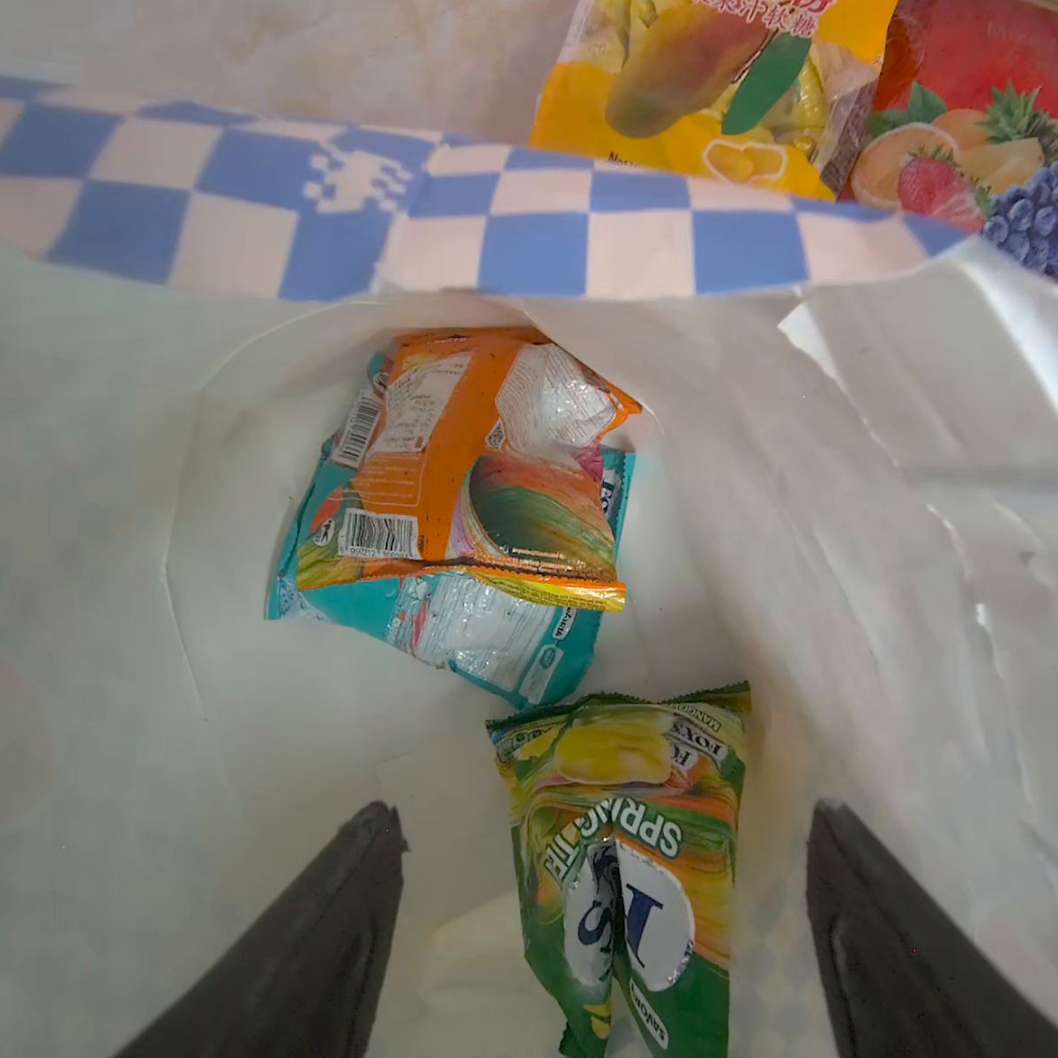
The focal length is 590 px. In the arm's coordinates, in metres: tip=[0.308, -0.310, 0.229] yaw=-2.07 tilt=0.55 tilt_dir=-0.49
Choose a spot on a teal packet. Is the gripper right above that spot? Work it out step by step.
Teal packet: at (502, 642)
Going straight down, the gripper lands at: (593, 647)
Gap right in the image ~ -0.045 m
Gap up in the image ~ 0.004 m
Image right, in the arm's axes = (cos(yaw), sin(yaw)) = (cos(-2.07), sin(-2.07)) = (-0.479, -0.878)
Image up, in the arm's axes = (-sin(yaw), cos(yaw)) = (0.878, -0.479)
Move = gap right * image right + gap up * image up = -0.045 * (-0.479, -0.878) + 0.004 * (0.878, -0.479) = (0.025, 0.038) m
Goal = tip + move = (0.308, -0.310) + (0.025, 0.038) = (0.333, -0.272) m
Distance to move = sqrt(0.025**2 + 0.038**2) = 0.045 m
Lined up (within 0.02 m)? 0.045 >= 0.02, so no
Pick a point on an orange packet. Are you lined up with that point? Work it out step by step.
Orange packet: at (473, 459)
Going straight down, the gripper lands at: (593, 647)
Gap right in the image ~ -0.044 m
Gap up in the image ~ 0.077 m
Image right, in the arm's axes = (cos(yaw), sin(yaw)) = (cos(-2.07), sin(-2.07)) = (-0.479, -0.878)
Image up, in the arm's axes = (-sin(yaw), cos(yaw)) = (0.878, -0.479)
Move = gap right * image right + gap up * image up = -0.044 * (-0.479, -0.878) + 0.077 * (0.878, -0.479) = (0.089, 0.002) m
Goal = tip + move = (0.308, -0.310) + (0.089, 0.002) = (0.397, -0.308) m
Distance to move = sqrt(0.089**2 + 0.002**2) = 0.089 m
Lined up (within 0.02 m)? 0.089 >= 0.02, so no
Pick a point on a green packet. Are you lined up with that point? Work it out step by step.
Green packet: at (638, 871)
Going straight down, the gripper lands at: (593, 647)
Gap right in the image ~ 0.017 m
Gap up in the image ~ -0.062 m
Image right, in the arm's axes = (cos(yaw), sin(yaw)) = (cos(-2.07), sin(-2.07)) = (-0.479, -0.878)
Image up, in the arm's axes = (-sin(yaw), cos(yaw)) = (0.878, -0.479)
Move = gap right * image right + gap up * image up = 0.017 * (-0.479, -0.878) + (-0.062) * (0.878, -0.479) = (-0.063, 0.015) m
Goal = tip + move = (0.308, -0.310) + (-0.063, 0.015) = (0.245, -0.295) m
Distance to move = sqrt((-0.063)**2 + 0.015**2) = 0.065 m
Lined up (within 0.02 m)? 0.065 >= 0.02, so no
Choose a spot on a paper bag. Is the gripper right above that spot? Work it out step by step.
Paper bag: at (566, 230)
Going straight down, the gripper lands at: (593, 647)
Gap right in the image ~ -0.003 m
Gap up in the image ~ 0.078 m
Image right, in the arm's axes = (cos(yaw), sin(yaw)) = (cos(-2.07), sin(-2.07)) = (-0.479, -0.878)
Image up, in the arm's axes = (-sin(yaw), cos(yaw)) = (0.878, -0.479)
Move = gap right * image right + gap up * image up = -0.003 * (-0.479, -0.878) + 0.078 * (0.878, -0.479) = (0.070, -0.035) m
Goal = tip + move = (0.308, -0.310) + (0.070, -0.035) = (0.378, -0.345) m
Distance to move = sqrt(0.070**2 + (-0.035)**2) = 0.078 m
Lined up (within 0.02 m)? 0.078 >= 0.02, so no
